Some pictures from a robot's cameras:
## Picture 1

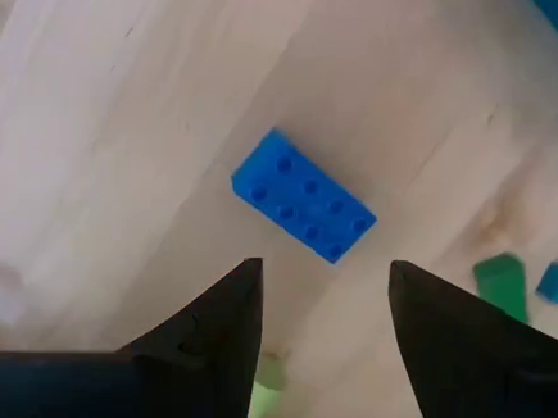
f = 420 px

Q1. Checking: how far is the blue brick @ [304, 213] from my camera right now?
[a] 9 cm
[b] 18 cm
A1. b

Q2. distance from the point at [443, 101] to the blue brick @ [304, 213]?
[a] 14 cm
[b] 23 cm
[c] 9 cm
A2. c

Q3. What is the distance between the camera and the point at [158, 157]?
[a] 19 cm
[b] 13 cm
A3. a

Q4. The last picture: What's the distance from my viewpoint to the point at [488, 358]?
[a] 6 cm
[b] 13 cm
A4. a

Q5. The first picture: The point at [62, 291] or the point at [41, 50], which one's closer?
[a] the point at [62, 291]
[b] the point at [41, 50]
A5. b

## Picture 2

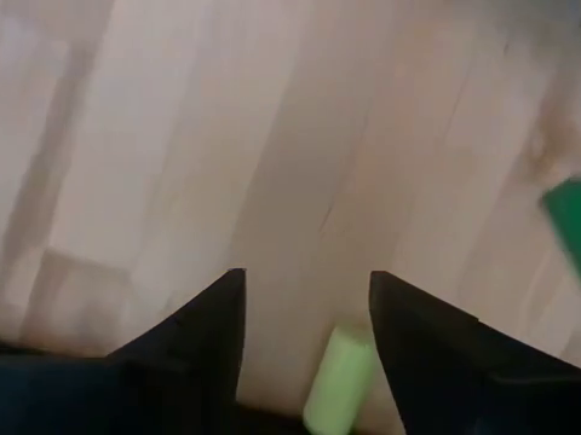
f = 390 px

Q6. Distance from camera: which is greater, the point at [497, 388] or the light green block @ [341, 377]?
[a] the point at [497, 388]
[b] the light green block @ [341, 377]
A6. b

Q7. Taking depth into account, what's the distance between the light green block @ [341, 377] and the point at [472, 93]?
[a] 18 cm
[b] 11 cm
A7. a

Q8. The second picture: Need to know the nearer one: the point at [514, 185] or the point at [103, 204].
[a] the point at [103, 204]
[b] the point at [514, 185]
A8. a

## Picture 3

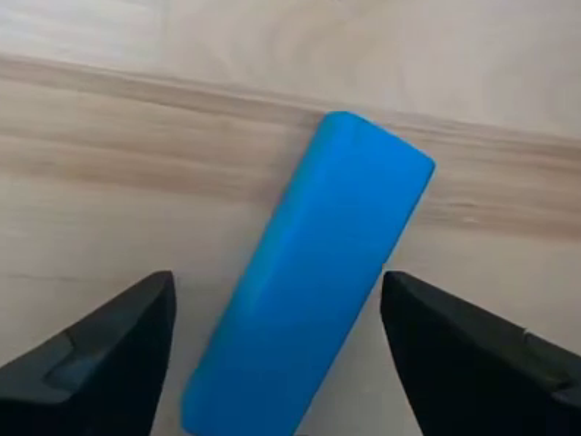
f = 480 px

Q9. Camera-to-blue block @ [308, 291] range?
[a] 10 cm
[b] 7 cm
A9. a

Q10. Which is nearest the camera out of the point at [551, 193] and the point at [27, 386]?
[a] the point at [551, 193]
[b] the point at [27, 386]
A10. b

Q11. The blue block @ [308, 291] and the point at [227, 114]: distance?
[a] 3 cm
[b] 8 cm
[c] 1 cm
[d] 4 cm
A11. d

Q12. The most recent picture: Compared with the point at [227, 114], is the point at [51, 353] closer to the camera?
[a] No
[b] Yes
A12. b

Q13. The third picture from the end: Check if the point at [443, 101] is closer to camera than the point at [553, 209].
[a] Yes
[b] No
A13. a

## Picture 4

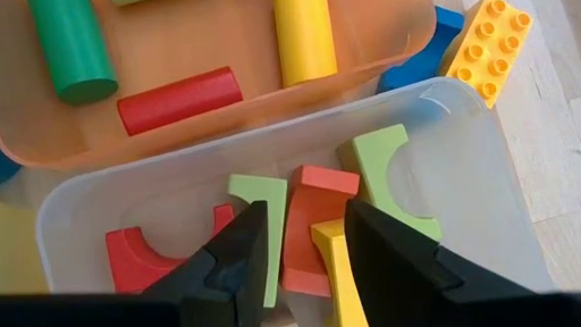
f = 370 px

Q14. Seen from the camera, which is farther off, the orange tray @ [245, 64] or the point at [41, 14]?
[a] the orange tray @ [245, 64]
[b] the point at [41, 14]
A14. a

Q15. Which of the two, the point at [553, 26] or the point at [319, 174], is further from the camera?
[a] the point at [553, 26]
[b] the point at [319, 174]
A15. a

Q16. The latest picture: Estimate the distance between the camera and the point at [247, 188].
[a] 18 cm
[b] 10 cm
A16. a

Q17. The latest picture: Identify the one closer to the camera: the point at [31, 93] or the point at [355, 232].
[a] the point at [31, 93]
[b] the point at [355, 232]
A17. b

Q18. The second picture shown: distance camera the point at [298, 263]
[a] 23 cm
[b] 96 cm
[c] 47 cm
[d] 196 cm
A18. a

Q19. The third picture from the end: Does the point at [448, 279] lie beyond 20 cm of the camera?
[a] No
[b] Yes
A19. b

